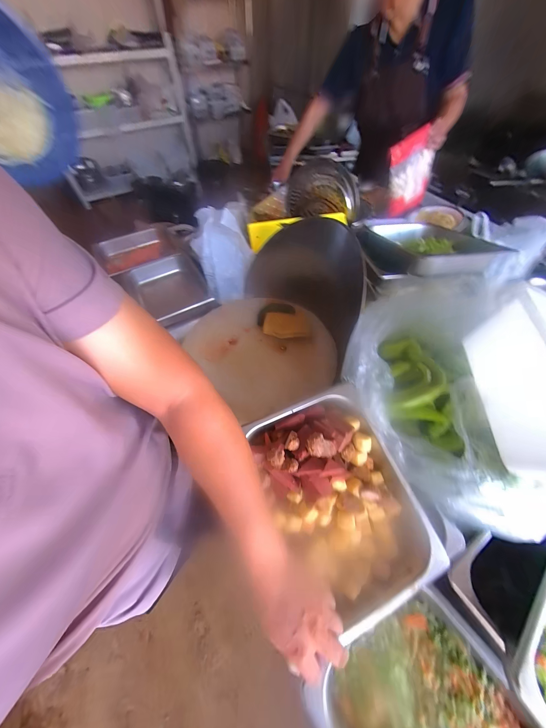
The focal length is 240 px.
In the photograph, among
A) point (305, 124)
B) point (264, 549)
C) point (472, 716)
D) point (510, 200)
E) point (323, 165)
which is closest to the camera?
point (264, 549)

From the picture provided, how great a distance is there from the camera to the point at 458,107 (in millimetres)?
972

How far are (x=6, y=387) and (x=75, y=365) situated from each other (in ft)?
0.141

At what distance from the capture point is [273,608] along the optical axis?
27.8 centimetres

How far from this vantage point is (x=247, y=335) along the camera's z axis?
0.767 metres

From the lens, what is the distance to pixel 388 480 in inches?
16.88

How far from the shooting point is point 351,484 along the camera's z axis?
40.8 cm

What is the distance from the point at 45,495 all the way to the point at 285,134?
2.474 m

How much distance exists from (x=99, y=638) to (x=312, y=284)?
172.8cm

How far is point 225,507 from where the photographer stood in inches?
11.72

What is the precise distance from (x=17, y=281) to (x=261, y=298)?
719 mm

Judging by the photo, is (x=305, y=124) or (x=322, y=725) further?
(x=305, y=124)

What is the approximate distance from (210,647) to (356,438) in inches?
43.51

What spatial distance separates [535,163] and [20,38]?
7.693 ft

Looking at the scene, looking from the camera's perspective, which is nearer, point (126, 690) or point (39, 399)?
point (39, 399)

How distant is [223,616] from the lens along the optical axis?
96.2cm

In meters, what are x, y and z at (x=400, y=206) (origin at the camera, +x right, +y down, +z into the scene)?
(0.602, -0.748, 1.143)

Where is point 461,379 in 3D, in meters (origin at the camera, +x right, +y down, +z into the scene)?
(0.350, 0.029, 0.448)

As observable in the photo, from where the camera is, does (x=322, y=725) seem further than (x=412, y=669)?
No

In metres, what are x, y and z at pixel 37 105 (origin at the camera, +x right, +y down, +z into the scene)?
(-0.607, -0.665, 0.621)

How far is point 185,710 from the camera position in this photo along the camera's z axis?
2.755 feet

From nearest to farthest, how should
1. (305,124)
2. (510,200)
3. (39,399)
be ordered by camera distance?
(39,399) → (510,200) → (305,124)

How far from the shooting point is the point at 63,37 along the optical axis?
141.6 cm
